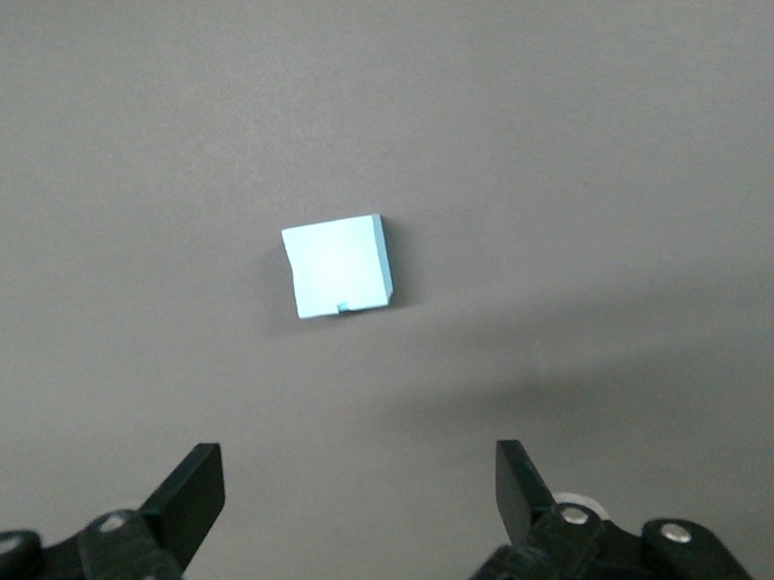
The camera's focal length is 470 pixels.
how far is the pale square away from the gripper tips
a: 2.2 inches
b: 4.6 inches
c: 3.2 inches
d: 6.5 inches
d
